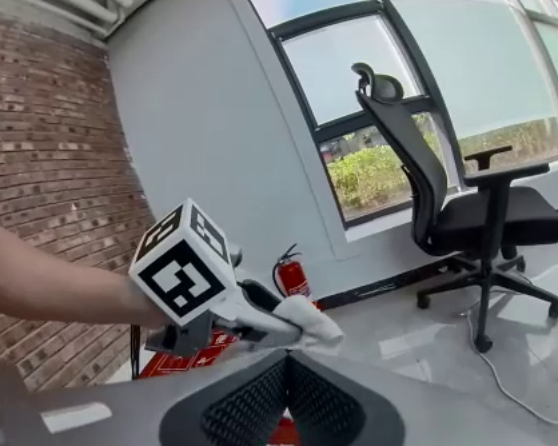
Question: Which is at less depth: the spot at pixel (220, 265) or the spot at pixel (170, 180)?
Answer: The spot at pixel (220, 265).

Question: Which is at less depth: the spot at pixel (264, 170) or the spot at pixel (223, 275)?
Answer: The spot at pixel (223, 275).

Question: Which is at less depth: the spot at pixel (397, 134) or the spot at pixel (289, 107)?
Answer: The spot at pixel (397, 134).

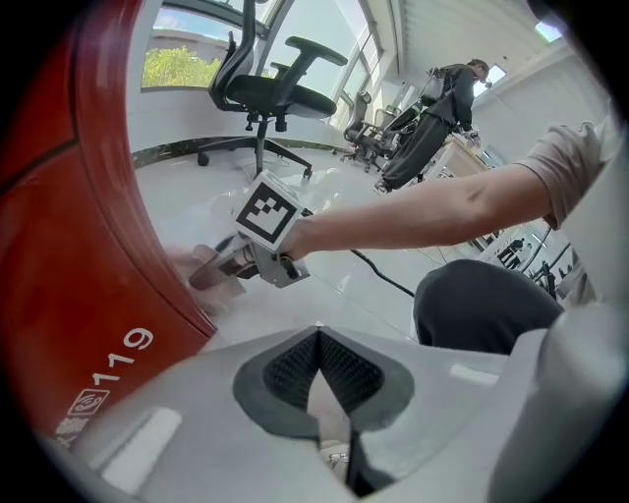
Question: Which is at less depth: the spot at pixel (337, 142) or the spot at pixel (364, 235)?
Answer: The spot at pixel (364, 235).

Question: Which is at less depth: the spot at pixel (280, 253) or the spot at pixel (317, 265)?
Answer: The spot at pixel (280, 253).

Question: Which is at less depth: the spot at pixel (242, 335) or the spot at pixel (394, 187)?
Answer: The spot at pixel (242, 335).

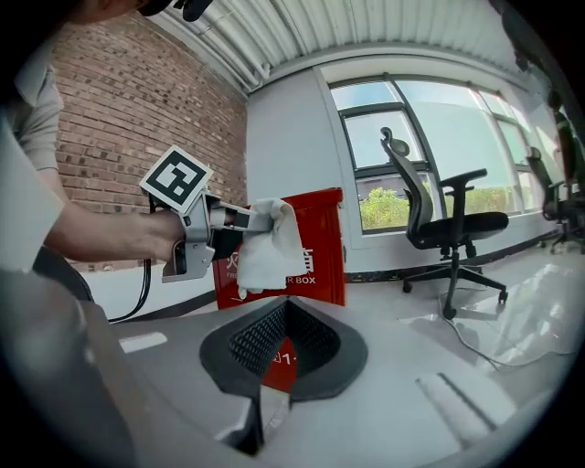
Question: Which is at less depth: the spot at pixel (223, 196) or the spot at pixel (397, 268)?
Answer: The spot at pixel (397, 268).

Question: Which is at less depth: the spot at pixel (295, 265) or the spot at pixel (388, 185)?
Answer: The spot at pixel (295, 265).

Question: Which is at less depth: the spot at pixel (375, 247) or the spot at pixel (356, 308)?
Answer: The spot at pixel (356, 308).

